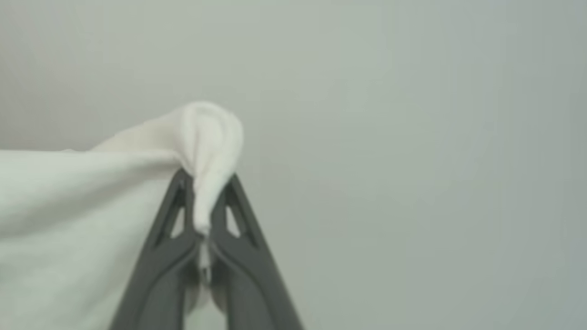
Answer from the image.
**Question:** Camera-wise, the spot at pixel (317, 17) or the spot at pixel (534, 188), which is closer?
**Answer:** The spot at pixel (317, 17)

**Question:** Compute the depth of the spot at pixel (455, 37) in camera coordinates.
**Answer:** 36.2 cm

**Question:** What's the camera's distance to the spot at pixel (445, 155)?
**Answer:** 39.6 cm

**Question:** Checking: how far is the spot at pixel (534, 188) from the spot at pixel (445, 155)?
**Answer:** 7.8 cm

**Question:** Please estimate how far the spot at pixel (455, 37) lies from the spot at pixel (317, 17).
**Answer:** 10.5 cm

